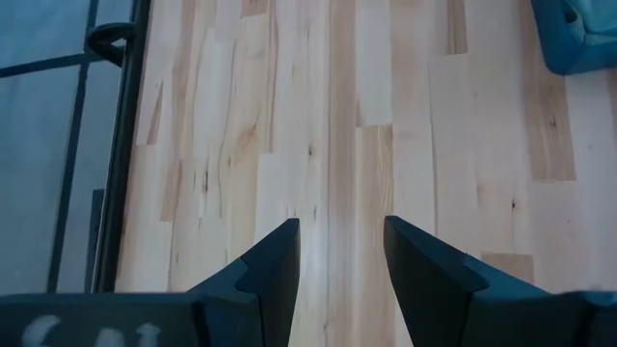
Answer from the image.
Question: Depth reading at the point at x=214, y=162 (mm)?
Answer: 441mm.

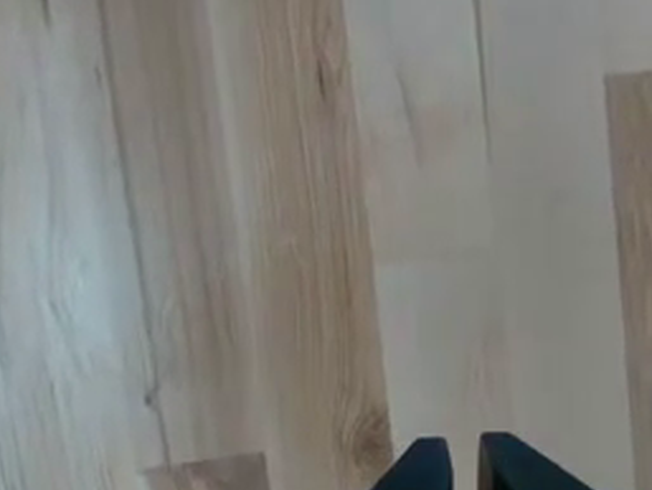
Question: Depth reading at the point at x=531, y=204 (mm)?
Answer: 283mm.

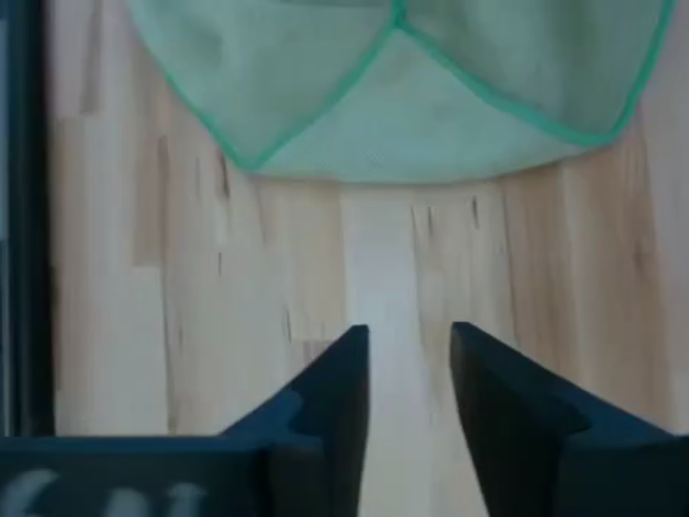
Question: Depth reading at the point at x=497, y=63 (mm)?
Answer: 270mm.

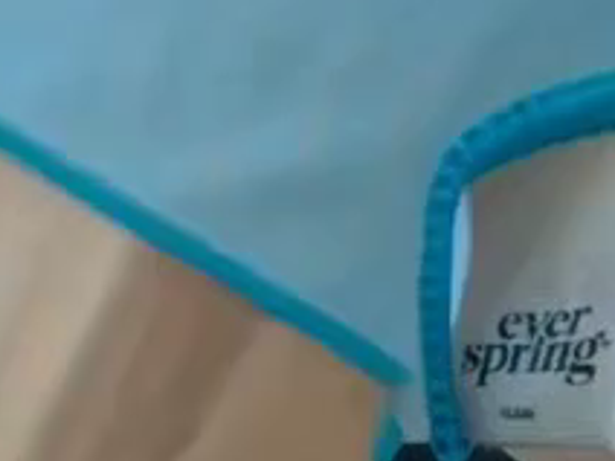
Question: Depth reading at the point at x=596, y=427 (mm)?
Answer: 100mm.

